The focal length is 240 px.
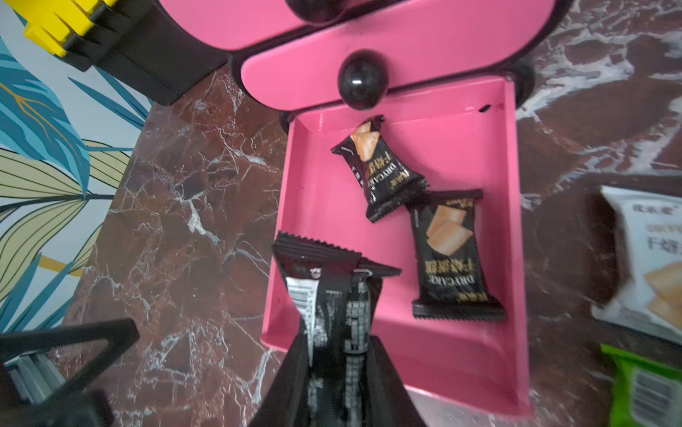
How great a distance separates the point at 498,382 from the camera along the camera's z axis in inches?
5.54

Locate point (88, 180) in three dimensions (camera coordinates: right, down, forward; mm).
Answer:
(-454, -50, 440)

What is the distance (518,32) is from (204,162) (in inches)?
13.83

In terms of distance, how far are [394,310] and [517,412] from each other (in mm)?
82

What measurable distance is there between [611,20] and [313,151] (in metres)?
0.25

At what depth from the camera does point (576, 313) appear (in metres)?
0.15

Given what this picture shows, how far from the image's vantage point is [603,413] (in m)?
0.14

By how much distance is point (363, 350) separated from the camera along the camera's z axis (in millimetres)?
81

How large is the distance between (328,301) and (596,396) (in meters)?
0.18

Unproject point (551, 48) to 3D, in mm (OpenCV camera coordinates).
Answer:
(176, -121, 193)

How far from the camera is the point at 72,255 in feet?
1.44

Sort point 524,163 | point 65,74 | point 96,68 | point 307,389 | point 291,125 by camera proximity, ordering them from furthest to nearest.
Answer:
point 96,68, point 65,74, point 291,125, point 524,163, point 307,389

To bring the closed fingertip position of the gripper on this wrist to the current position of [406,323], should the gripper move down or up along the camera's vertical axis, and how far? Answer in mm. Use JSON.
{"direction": "down", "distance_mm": 28}

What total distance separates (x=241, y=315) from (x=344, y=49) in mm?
242

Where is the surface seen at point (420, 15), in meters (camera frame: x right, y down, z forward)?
(0.042, -0.089, 0.118)

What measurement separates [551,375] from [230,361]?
26.1cm

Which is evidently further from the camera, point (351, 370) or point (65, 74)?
point (65, 74)

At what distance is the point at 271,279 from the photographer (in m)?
0.20

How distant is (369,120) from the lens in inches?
7.77

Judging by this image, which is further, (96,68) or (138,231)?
(96,68)

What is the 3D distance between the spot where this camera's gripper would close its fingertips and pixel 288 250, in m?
0.04

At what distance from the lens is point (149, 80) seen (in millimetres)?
362

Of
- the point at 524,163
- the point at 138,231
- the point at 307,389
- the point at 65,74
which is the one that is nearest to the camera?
the point at 307,389

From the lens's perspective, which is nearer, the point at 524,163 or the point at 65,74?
the point at 524,163

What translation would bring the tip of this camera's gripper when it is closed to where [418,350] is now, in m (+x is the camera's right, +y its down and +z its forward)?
(0.058, 0.041, 0.074)

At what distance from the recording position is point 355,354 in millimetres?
81

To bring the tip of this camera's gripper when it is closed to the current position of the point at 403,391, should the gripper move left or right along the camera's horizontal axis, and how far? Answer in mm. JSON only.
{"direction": "right", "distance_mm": 18}
